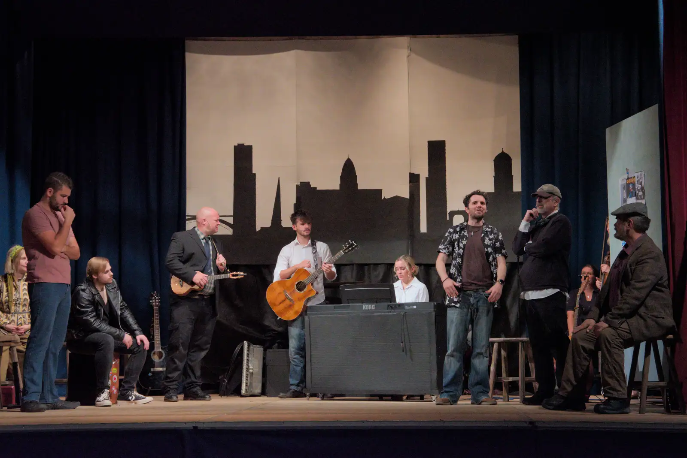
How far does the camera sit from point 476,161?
23.9ft

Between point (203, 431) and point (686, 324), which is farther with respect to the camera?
point (686, 324)

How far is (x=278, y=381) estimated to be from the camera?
671 centimetres

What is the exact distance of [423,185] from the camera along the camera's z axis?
7258 mm

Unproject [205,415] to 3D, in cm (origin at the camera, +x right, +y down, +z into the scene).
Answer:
(-83, 112, 437)

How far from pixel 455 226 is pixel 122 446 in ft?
9.66

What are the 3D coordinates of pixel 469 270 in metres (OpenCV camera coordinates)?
(0.91, 0.30, 5.27)

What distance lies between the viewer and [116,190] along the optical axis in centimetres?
747

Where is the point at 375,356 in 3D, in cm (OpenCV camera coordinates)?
(24, 96, 548)

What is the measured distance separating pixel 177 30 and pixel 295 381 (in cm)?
311

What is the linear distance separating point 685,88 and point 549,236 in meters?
1.37

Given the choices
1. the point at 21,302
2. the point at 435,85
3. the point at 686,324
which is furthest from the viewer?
the point at 435,85

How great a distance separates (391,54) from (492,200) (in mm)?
1793

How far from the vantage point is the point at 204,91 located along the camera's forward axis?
24.6ft

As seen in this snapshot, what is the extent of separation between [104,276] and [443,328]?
2718mm

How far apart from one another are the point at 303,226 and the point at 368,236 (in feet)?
2.83

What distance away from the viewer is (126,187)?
24.5 ft

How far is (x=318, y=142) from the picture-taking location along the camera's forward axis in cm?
738

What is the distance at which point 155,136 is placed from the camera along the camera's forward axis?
7.49 metres

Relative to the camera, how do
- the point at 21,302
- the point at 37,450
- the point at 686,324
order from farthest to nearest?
the point at 21,302
the point at 686,324
the point at 37,450

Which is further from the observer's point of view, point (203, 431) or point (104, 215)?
point (104, 215)

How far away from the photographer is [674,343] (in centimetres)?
459

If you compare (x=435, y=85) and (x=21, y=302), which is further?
(x=435, y=85)
